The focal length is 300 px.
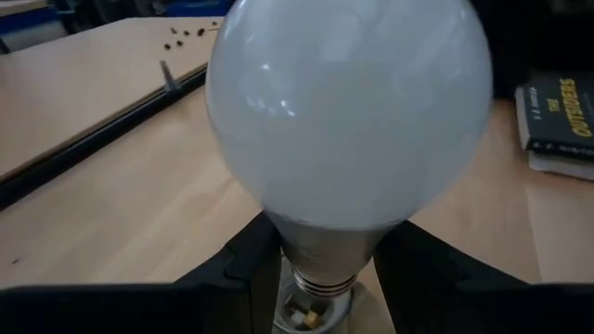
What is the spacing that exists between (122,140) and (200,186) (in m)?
0.186

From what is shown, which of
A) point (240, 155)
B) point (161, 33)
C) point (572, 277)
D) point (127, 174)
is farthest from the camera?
point (161, 33)

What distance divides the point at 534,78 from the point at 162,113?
20.72 inches

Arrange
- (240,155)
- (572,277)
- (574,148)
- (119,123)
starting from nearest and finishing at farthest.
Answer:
(240,155)
(572,277)
(574,148)
(119,123)

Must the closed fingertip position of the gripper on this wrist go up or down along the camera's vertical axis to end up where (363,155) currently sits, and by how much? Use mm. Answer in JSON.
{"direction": "up", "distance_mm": 21}

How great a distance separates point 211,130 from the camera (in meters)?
0.424

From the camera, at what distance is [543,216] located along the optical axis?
0.248 metres

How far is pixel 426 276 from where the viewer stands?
68 millimetres

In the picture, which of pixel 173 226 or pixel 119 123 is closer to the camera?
pixel 173 226

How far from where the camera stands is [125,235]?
10.78 inches

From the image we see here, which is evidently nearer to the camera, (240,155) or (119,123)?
(240,155)

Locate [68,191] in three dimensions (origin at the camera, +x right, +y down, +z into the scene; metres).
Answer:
(-0.261, 0.026, 0.336)

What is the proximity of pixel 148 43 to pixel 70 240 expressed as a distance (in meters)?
0.761

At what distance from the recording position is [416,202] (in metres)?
0.061

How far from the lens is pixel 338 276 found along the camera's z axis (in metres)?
0.101

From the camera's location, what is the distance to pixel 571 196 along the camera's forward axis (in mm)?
262

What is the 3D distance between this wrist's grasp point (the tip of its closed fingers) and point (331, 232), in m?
0.046

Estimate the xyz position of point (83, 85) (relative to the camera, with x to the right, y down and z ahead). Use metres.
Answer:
(-0.440, -0.169, 0.607)

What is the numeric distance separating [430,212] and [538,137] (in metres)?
0.132

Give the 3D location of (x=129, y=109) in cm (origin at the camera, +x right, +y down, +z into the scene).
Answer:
(-27.7, -9.7, 48.5)

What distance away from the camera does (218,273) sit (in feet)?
0.202

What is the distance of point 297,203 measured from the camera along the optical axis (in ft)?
0.198

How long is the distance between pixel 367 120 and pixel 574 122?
0.355 metres

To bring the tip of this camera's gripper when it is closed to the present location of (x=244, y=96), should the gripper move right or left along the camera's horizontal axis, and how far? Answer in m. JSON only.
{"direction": "left", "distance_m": 0.020}

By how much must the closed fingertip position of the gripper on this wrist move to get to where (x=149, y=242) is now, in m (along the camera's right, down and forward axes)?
(-0.142, 0.047, 0.154)

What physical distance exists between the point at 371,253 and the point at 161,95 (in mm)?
505

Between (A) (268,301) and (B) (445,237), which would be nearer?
(A) (268,301)
